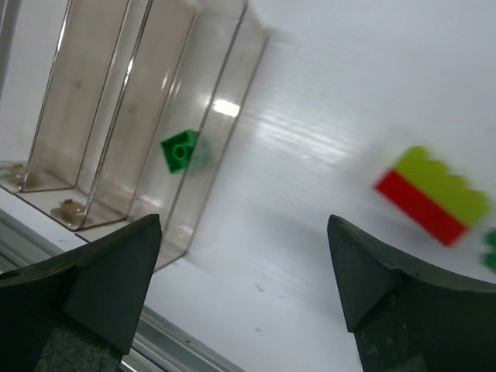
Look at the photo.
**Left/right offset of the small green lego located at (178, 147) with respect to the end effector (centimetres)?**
left by 6.4

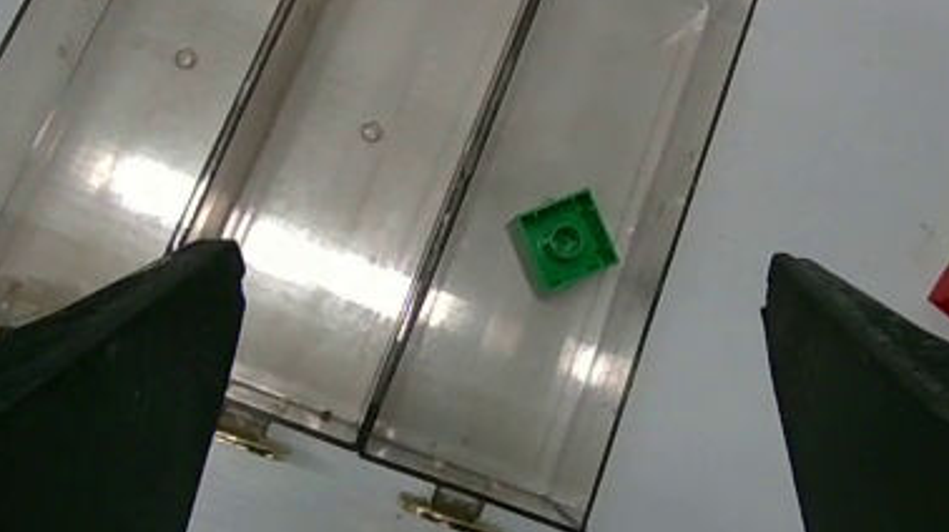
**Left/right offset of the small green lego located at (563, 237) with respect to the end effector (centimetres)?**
right by 1.5

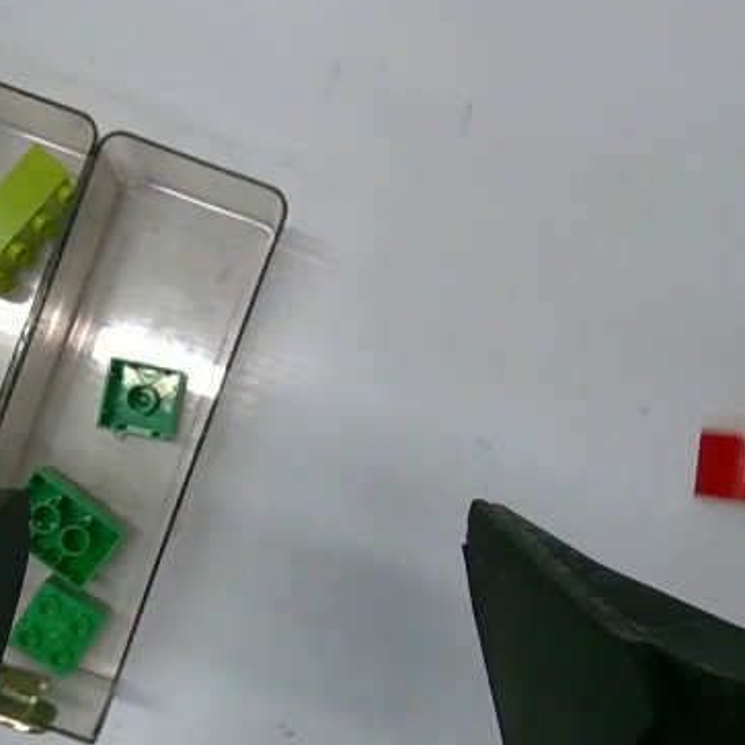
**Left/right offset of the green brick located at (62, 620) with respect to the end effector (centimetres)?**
left by 8.6

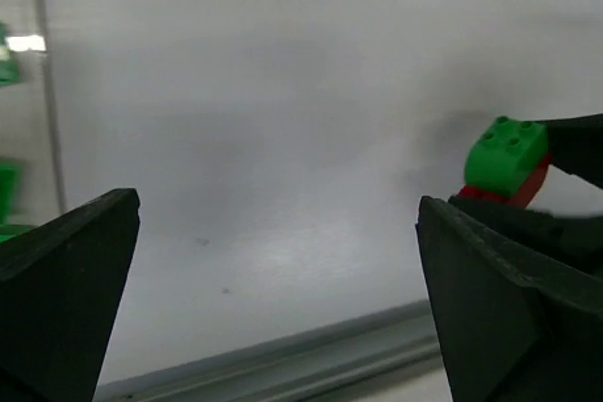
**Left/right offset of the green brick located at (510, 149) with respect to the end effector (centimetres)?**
right by 13.1

